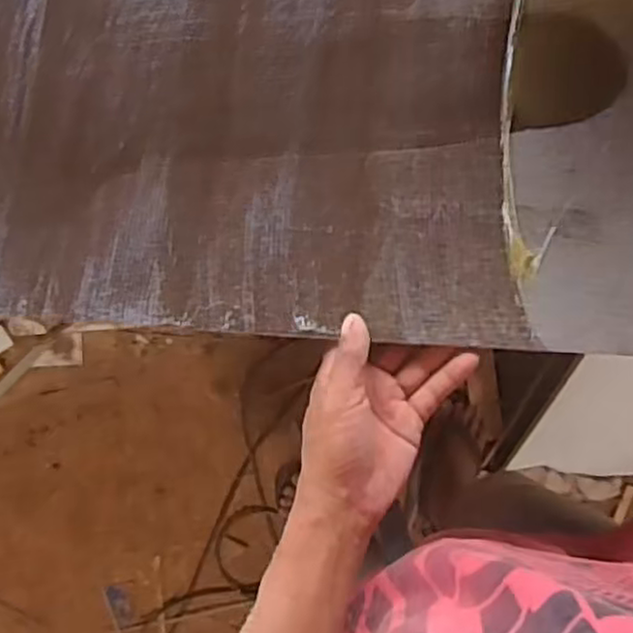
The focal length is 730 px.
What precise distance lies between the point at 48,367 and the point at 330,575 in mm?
1023

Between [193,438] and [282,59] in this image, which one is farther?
[193,438]

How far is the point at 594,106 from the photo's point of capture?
0.478 metres

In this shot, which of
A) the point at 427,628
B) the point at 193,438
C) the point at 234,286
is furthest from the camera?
the point at 193,438

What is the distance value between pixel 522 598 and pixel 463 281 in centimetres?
19.0

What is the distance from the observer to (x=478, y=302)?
0.455 m

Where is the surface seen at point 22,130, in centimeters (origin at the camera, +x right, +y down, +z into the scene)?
(-19.8, -12.5, 48.4)

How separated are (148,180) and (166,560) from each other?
979 millimetres

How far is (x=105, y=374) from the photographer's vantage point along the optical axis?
127.9 centimetres

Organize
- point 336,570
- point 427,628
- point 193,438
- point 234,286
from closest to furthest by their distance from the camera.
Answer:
point 427,628, point 336,570, point 234,286, point 193,438

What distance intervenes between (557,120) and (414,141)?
92mm

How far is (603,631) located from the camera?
0.310 m

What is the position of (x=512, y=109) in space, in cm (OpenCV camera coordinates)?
(12.5, -13.2, 47.6)

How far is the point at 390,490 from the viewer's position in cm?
43.5

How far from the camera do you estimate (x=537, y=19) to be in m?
0.481

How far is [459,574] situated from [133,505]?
98.0 cm

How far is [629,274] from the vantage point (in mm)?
457

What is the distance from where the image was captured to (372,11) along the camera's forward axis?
48.8cm

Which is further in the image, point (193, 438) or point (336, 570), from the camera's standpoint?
point (193, 438)

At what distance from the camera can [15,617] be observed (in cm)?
126.0

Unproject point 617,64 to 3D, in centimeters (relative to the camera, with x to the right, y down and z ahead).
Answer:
(19.2, -16.2, 48.2)

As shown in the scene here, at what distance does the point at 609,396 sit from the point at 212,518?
2.490 feet

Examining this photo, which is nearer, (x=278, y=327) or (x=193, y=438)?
(x=278, y=327)
